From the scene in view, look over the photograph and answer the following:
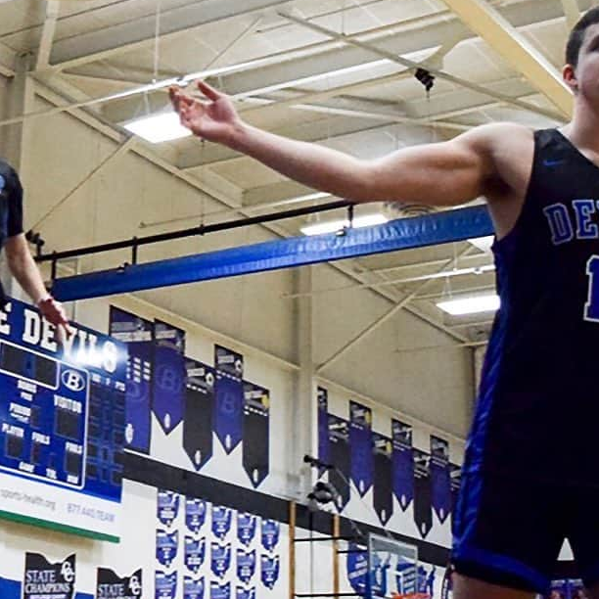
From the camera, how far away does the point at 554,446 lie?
2.50 m

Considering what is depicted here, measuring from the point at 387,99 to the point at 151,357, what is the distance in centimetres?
407

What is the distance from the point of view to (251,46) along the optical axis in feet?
47.5

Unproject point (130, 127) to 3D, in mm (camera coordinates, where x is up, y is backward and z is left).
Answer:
(1745, -13615, 1715)

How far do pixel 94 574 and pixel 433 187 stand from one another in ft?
39.7

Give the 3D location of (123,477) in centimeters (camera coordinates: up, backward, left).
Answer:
(-193, -1464, 191)

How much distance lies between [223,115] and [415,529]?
18.5m

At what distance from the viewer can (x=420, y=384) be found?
71.1 ft

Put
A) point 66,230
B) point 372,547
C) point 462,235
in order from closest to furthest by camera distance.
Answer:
point 462,235, point 66,230, point 372,547

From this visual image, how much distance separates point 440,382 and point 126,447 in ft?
28.1

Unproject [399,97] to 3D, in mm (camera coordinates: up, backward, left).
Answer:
(2357, -15617, -1170)

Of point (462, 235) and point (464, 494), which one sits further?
point (462, 235)

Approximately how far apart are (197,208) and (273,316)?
2058 mm

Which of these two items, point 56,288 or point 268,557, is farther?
point 268,557

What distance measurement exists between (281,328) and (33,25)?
6.05 m

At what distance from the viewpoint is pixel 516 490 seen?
2500 mm

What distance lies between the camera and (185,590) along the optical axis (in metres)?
15.4

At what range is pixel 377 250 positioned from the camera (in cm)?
1288

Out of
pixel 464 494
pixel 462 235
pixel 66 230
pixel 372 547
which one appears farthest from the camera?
pixel 372 547

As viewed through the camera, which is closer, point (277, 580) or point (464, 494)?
point (464, 494)

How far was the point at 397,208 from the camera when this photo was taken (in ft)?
46.9

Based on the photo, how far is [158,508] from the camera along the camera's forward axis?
49.8 feet

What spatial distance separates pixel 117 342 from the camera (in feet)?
47.7
